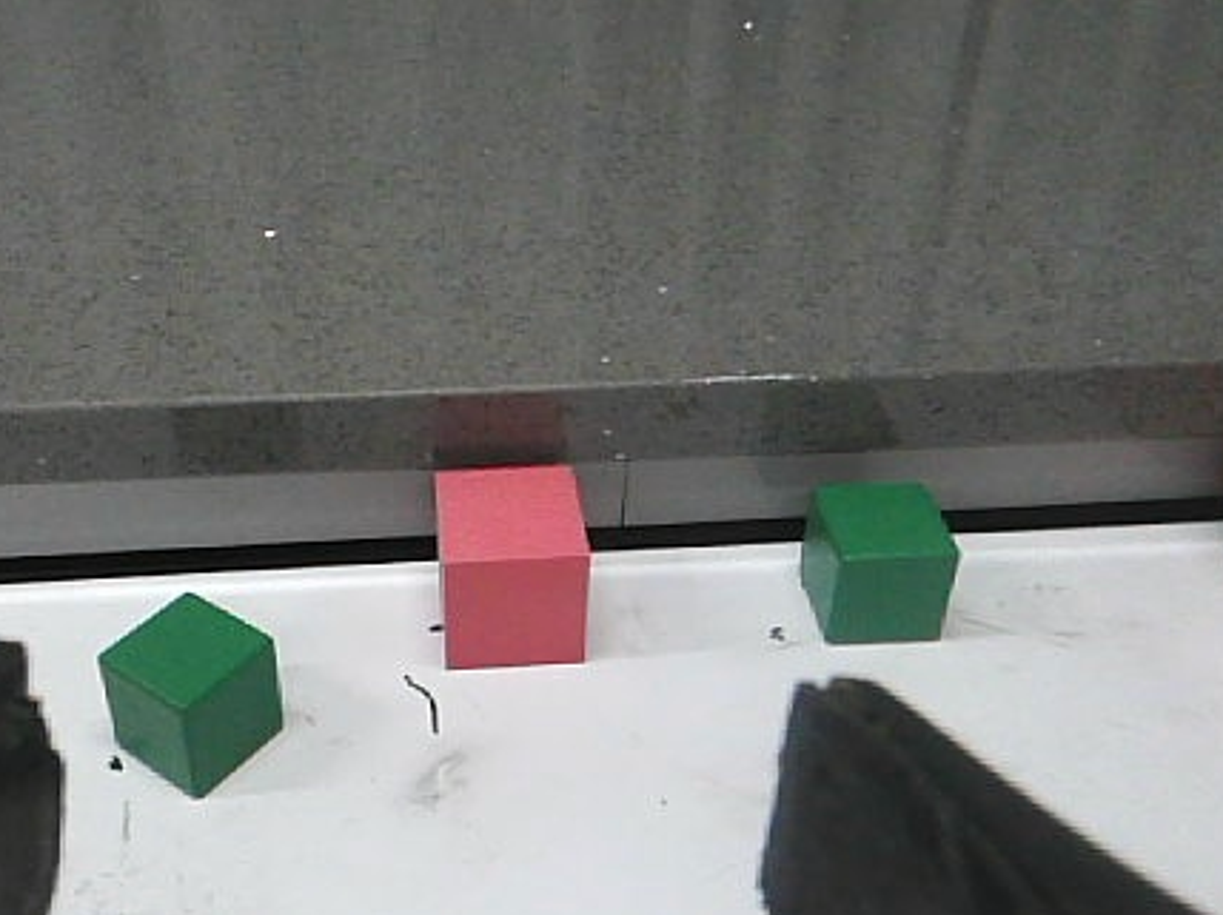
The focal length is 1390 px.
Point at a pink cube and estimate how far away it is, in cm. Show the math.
Position in the image: (511, 520)
Opposite edges: (509, 467), (519, 664)
Size in pixels = √((519 - 509)² + (664 - 467)²) = 197 px
True size ≈ 8.2 cm
Depth = focal length × true size / size in pixels = 1390 × 8.2 / 197 = 57.9 cm
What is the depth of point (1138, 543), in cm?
63.6
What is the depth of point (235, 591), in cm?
62.7
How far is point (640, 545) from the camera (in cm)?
64.7
